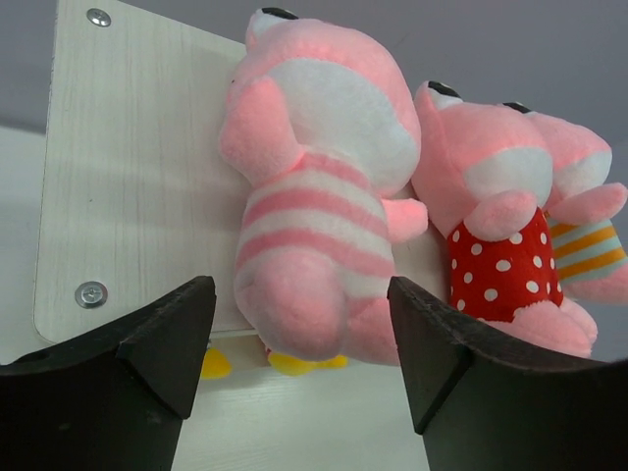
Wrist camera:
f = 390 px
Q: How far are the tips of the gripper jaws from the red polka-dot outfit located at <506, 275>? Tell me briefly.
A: Close to 14.3 cm.
